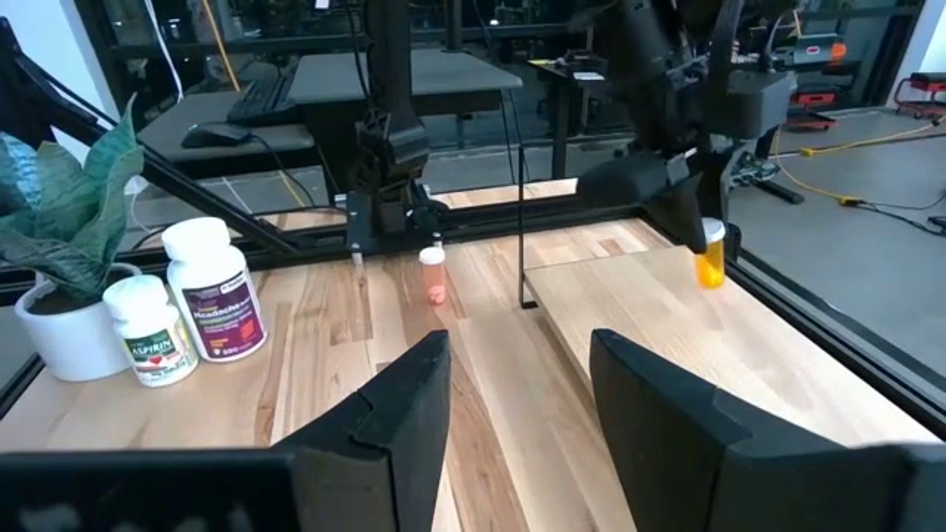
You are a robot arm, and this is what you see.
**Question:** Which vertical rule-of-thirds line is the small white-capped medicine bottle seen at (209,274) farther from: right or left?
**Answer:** right

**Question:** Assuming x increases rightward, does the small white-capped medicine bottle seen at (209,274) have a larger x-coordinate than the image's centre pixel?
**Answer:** no

